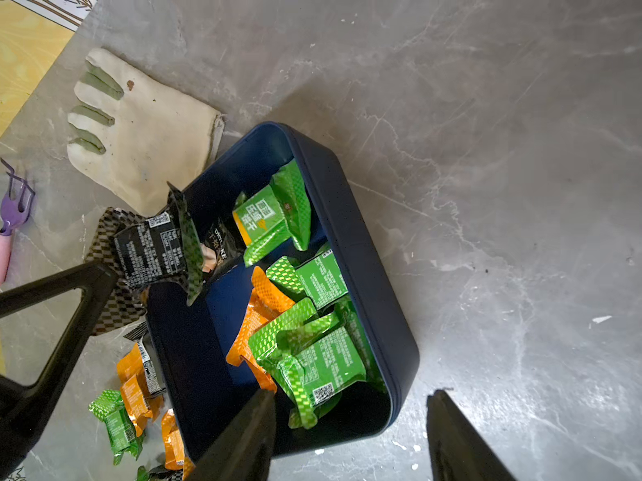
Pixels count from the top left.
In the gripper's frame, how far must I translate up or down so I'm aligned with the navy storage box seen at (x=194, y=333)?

The up/down move of the end effector in its own frame that lines it up with the navy storage box seen at (x=194, y=333) is 3.9 inches down.

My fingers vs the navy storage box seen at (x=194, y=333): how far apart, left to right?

The left/right displacement of the navy storage box relative to the tool tip is 5.6 inches to the left.

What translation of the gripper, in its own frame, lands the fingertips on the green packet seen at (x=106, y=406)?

The hand-frame displacement from the fingertips to the green packet seen at (x=106, y=406) is 11.7 inches to the left, 9.1 inches down and 6.3 inches forward.

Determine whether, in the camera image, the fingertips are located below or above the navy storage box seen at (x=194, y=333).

In the camera image, the fingertips are below the navy storage box seen at (x=194, y=333).

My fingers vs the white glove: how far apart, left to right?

The left/right displacement of the white glove relative to the tool tip is 7.8 inches to the left.

